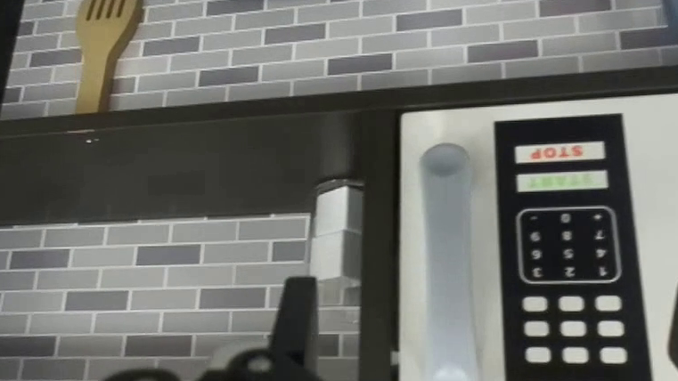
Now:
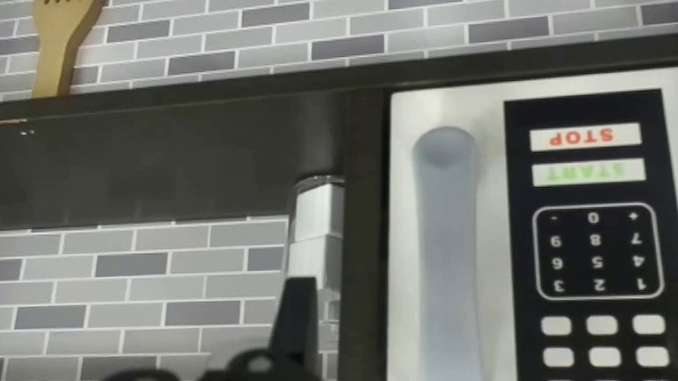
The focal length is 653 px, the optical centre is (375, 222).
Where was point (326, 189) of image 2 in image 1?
[343, 190]
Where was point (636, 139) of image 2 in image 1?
[601, 154]
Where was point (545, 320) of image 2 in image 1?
[526, 300]
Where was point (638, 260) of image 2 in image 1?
[600, 252]
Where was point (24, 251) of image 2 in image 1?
[72, 242]
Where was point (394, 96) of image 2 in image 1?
[403, 116]
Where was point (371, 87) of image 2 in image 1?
[384, 108]
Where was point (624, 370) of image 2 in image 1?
[588, 339]
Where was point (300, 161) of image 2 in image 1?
[320, 167]
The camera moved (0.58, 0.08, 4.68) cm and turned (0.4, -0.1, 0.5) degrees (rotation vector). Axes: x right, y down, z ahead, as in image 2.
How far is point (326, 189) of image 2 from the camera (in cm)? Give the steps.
Match in image 1: (343, 190)
Lens distortion: small
Without the rotation = (343, 190) rotated by (-0.4, 0.1, -0.5) degrees = (344, 195)
Parallax in x = 344 - 326 = 18 px
Pixels from centre = 344 - 375 = -31 px
Depth = (focal length × move right - pixels from centre × move ahead) / parallax = (653 × 0.58 - (-31) × 4.68) / 18 = (378.74 - (-145.08)) / 18 = 523.82 / 18 = 29.1 cm
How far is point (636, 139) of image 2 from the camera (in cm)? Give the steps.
Match in image 1: (601, 154)
Lens distortion: small
Without the rotation = (601, 154) rotated by (-0.4, 0.1, -0.5) degrees = (602, 157)
Parallax in x = 602 - 636 = -34 px
Pixels from centre = 602 - 375 = 227 px
Depth = (focal length × move right - pixels from centre × move ahead) / parallax = (653 × 0.58 - 227 × 4.68) / (-34) = (378.74 - 1062.36) / (-34) = -683.62 / (-34) = 20.1 cm
